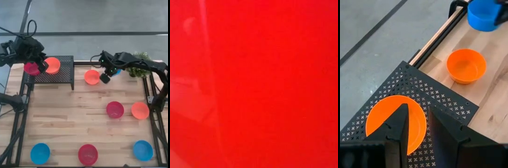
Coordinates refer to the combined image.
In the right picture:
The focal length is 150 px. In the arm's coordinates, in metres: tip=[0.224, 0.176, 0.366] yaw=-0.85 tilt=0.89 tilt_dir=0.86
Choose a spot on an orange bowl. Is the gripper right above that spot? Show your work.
Orange bowl: pixel (416, 122)
Going straight down, the gripper lands at: (430, 157)
Error right in the image: about -0.019 m
Error up in the image: about 0.046 m
Image right, in the arm's axes = (cos(yaw), sin(yaw)) = (cos(-0.85), sin(-0.85)) = (0.660, -0.751)
Image up, in the arm's axes = (-sin(yaw), cos(yaw)) = (0.751, 0.660)
Move = error right * image right + error up * image up = -0.019 * (0.660, -0.751) + 0.046 * (0.751, 0.660) = (0.022, 0.045) m
Target = tip + move = (0.224, 0.176) + (0.022, 0.045) = (0.246, 0.221) m
Length of the move = sqrt(0.022^2 + 0.045^2) = 0.050 m
Lined up (within 0.02 m)? 0.050 >= 0.02, so no
